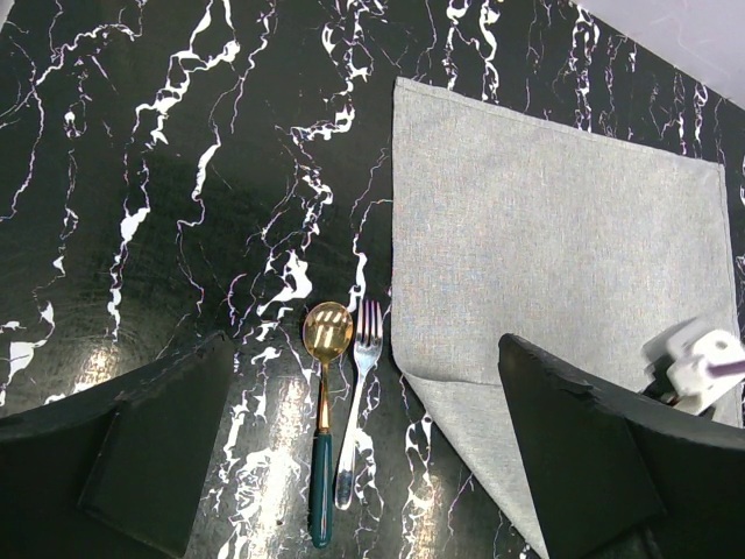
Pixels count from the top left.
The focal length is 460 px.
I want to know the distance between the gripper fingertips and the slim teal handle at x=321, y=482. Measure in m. approximately 0.241 m
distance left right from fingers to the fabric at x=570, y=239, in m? right by 0.212 m
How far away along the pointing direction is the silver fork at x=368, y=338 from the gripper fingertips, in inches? approximately 5.0 in
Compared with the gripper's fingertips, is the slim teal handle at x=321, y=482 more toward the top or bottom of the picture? bottom
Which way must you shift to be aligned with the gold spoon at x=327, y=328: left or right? left
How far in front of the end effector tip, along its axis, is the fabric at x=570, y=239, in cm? approximately 27.2 cm
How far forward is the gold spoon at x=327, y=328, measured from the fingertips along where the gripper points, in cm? approximately 11.7 cm
